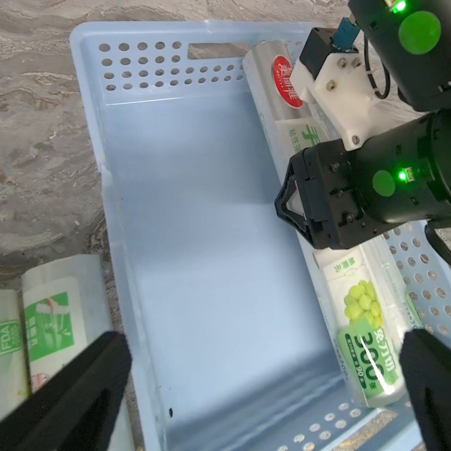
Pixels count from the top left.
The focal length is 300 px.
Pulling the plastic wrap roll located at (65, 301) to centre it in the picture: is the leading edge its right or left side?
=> right
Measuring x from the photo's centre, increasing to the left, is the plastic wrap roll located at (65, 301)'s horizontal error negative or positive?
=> positive
